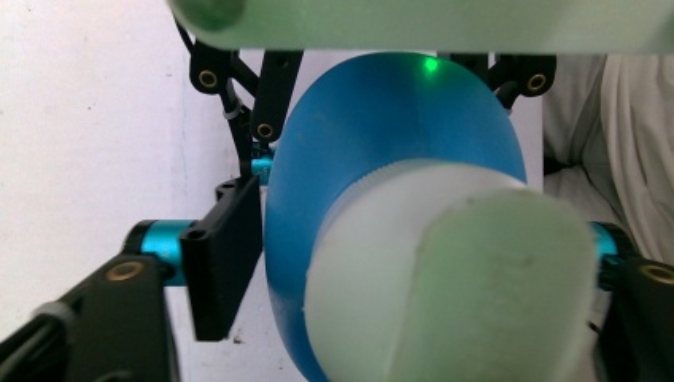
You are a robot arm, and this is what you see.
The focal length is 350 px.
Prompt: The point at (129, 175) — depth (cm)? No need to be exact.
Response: 28

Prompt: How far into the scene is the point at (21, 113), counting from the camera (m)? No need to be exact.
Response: 0.28

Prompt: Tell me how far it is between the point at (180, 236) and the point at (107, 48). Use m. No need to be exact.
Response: 0.29

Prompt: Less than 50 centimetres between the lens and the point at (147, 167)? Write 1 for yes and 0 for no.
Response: 1

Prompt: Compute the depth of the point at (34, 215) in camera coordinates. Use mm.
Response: 283

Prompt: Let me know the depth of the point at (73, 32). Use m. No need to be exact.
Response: 0.28

